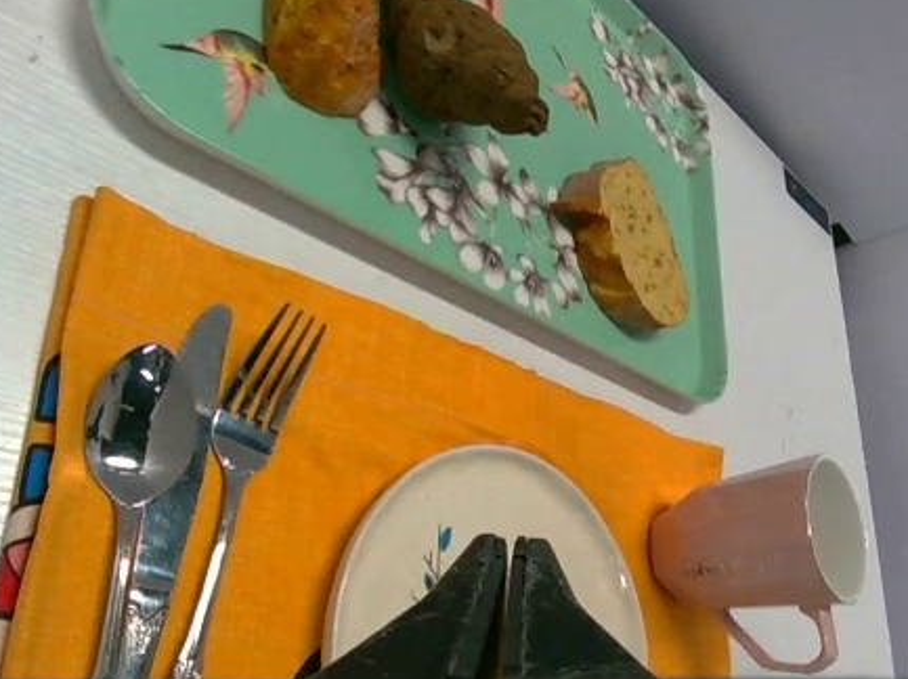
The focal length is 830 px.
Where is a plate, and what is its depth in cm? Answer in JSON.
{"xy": [474, 491], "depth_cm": 39.5}
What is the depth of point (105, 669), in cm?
26.1
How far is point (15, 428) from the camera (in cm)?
25.9
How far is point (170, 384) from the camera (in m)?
0.28
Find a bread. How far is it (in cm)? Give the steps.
Position in the image: (319, 5)
Edges: (265, 33), (378, 33)
Apparent span = 378 − 265 = 113 px
Actual span ≈ 5.0 cm
Distance = focal length × actual span / apparent span = 830 × 5.0 / 113 = 36.7 cm
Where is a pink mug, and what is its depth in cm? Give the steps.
Position in the image: (772, 537)
Edges: (680, 599), (867, 550)
Apparent span = √((867 − 680)² + (599 − 550)²) = 193 px
Actual span ≈ 11.2 cm
Distance = focal length × actual span / apparent span = 830 × 11.2 / 193 = 48.2 cm
